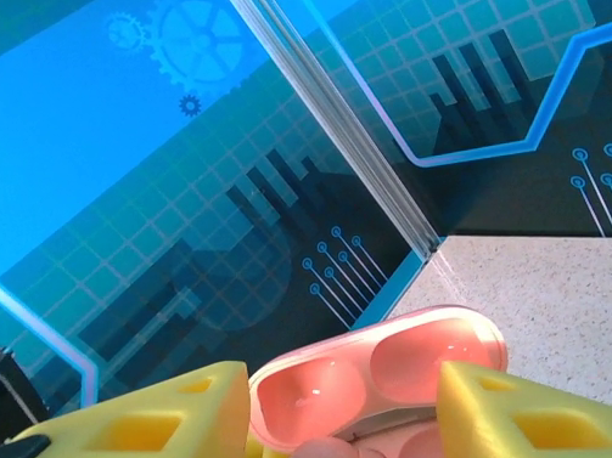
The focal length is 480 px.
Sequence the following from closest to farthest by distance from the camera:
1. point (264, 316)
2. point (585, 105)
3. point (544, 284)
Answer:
point (585, 105), point (544, 284), point (264, 316)

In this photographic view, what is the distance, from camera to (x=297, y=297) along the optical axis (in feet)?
2.477

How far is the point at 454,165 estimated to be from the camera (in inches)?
27.10

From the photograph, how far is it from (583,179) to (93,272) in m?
0.612

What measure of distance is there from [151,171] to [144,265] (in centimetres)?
12.5

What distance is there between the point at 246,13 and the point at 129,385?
54.5cm

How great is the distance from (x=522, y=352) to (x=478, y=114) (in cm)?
29.4

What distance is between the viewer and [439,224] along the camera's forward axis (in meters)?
0.817

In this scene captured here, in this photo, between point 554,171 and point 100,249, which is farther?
point 100,249

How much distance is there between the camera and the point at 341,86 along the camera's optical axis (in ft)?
2.423

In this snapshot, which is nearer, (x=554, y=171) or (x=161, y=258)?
(x=554, y=171)

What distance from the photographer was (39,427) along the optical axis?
7.1 centimetres

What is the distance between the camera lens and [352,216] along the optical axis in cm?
80.5

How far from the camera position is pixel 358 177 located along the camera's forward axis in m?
0.809

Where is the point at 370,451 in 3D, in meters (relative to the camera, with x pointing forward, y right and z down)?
(0.103, 0.014, 0.048)

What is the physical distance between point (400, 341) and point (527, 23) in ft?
1.554

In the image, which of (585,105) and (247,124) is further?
(247,124)

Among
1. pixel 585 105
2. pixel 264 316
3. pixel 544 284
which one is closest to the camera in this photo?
pixel 585 105

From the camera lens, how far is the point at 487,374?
3.20 inches

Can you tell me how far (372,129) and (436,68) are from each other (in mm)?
189

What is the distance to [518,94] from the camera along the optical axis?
1.731ft

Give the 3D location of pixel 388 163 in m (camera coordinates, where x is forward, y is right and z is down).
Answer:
(0.794, 0.140, -0.111)

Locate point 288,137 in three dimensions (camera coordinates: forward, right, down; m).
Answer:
(0.745, -0.026, -0.143)
